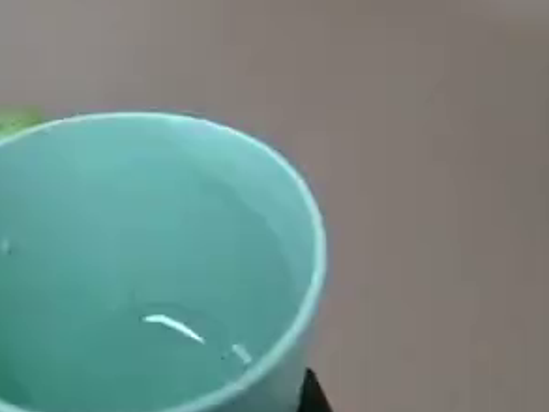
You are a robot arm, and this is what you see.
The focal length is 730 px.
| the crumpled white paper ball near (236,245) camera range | Not in the image. |
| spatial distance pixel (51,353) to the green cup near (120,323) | 1.7 cm. |
